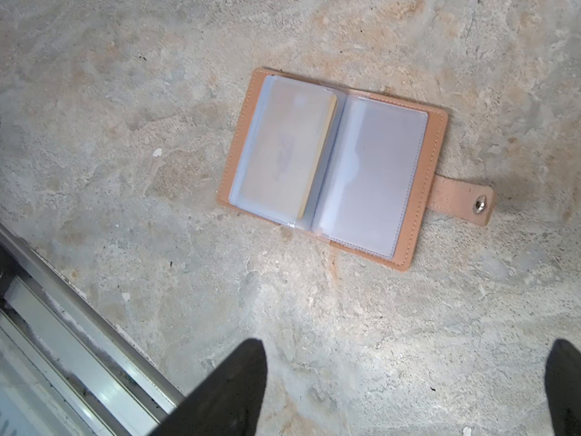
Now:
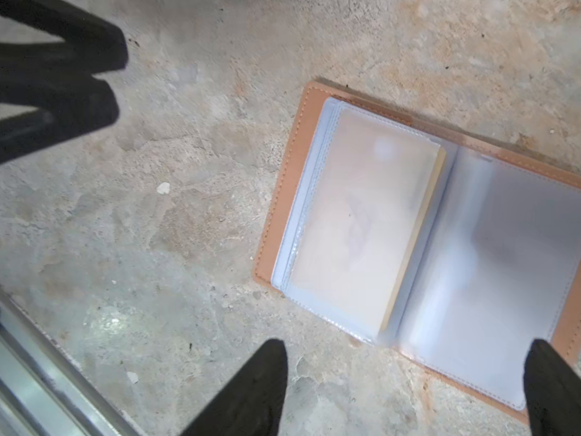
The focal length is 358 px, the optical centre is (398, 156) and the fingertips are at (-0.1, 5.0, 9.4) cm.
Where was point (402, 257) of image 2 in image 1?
[312, 167]
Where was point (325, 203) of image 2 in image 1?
[263, 139]
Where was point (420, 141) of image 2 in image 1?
[322, 91]
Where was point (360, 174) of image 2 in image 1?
[286, 118]
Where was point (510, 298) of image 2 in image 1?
[379, 185]
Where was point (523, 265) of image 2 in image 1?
[386, 162]
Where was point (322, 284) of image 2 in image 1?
[262, 193]
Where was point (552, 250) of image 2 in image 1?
[402, 150]
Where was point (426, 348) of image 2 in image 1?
[329, 227]
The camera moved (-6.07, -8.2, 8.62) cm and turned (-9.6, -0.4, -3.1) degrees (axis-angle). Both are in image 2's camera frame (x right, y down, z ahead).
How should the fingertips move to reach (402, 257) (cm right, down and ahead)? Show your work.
Match in image 1: (312, 167)
Lens distortion: small
Corrected for the turn = (312, 167) rotated by (9.6, 0.4, 3.1) degrees = (315, 102)
Shift in y = 102 − 257 = -155 px
Pixels from centre = 102 − 156 = -54 px
Depth = (focal length × move down − pixels from centre × move ahead) ÷ shift = (358 × (-8.2) − (-54) × 8.62) ÷ (-155) = (-2935.6 − (-465.48)) ÷ (-155) = -2470.12 ÷ (-155) = 15.9 cm
Right of the camera ≈ 0.2 cm
Down from the camera ≈ 4.2 cm
From the fingertips = (right, down, depth) − fingertips = (0.2, 4.2, 15.9) − (-0.1, 5.0, 9.4) = (0.3, -0.8, 6.5) cm
Between the fingers? no
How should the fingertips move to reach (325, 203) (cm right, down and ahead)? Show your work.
Match in image 1: (263, 139)
Lens distortion: small
Corrected for the turn = (263, 139) rotated by (9.6, 0.4, 3.1) degrees = (265, 71)
Shift in y = 71 − 203 = -132 px
Pixels from centre = 71 − 156 = -85 px
Depth = (focal length × move down − pixels from centre × move ahead) ÷ shift = (358 × (-8.2) − (-85) × 8.62) ÷ (-132) = (-2935.6 − (-732.7)) ÷ (-132) = -2202.9 ÷ (-132) = 16.7 cm
Right of the camera ≈ -3.4 cm
Down from the camera ≈ 2.0 cm
From the fingertips = (right, down, depth) − fingertips = (-3.4, 2.0, 16.7) − (-0.1, 5.0, 9.4) = (-3.3, -3.0, 7.3) cm
Between the fingers? no
